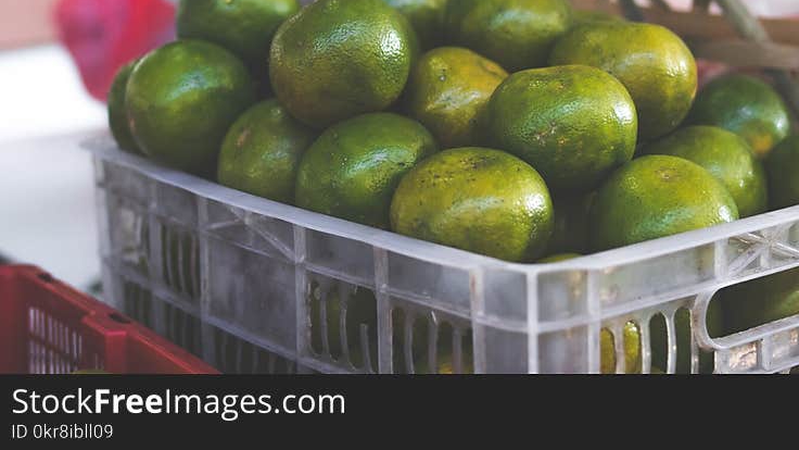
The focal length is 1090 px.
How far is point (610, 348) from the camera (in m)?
0.63
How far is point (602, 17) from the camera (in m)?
0.90
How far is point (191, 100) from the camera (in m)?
0.83
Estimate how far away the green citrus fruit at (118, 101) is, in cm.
91.5
